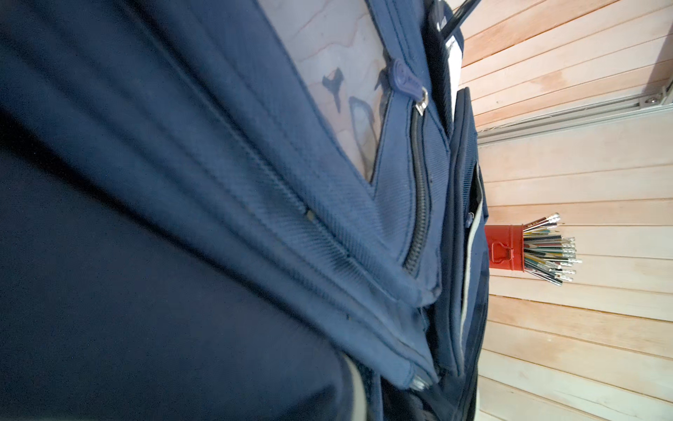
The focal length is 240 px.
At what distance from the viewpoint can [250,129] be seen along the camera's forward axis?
0.178 feet

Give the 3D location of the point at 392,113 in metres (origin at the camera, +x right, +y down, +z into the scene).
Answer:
(0.028, -0.044, 0.106)

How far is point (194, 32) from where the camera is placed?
49mm

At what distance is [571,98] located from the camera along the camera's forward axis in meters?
0.583

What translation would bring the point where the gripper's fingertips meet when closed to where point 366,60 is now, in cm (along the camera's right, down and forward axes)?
(1.6, -11.0, 0.1)

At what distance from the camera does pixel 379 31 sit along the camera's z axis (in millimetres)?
106

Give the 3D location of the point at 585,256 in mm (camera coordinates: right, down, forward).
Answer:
(614, 89, 563)

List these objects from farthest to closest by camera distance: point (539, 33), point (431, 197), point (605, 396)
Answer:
point (605, 396) > point (539, 33) > point (431, 197)

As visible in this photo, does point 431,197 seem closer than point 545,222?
Yes

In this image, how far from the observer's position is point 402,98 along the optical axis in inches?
4.56

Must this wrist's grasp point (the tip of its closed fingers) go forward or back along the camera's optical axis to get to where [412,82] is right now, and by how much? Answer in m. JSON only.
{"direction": "forward", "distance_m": 0.025}

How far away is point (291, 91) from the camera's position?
0.189 ft

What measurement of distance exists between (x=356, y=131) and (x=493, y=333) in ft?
2.539

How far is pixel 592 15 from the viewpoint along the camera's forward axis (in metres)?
0.417

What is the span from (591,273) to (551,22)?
1.691ft

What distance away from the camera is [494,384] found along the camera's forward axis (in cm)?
61.5

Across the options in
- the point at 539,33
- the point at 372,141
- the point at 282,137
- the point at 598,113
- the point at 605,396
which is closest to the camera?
the point at 282,137

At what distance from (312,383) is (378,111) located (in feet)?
0.310

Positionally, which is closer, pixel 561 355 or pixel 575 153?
pixel 561 355

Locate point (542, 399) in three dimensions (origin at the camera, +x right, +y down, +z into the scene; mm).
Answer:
(505, 403, 555)

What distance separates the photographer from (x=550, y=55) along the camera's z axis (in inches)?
19.35

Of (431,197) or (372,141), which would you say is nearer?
(372,141)

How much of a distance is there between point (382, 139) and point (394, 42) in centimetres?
5.8

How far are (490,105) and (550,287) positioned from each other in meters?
0.464

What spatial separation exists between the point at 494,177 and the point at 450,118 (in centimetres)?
70.0

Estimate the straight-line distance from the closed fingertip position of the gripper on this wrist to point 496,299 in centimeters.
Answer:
74.0

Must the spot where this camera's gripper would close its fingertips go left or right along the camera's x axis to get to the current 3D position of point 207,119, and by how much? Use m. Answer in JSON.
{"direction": "left", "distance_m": 0.026}
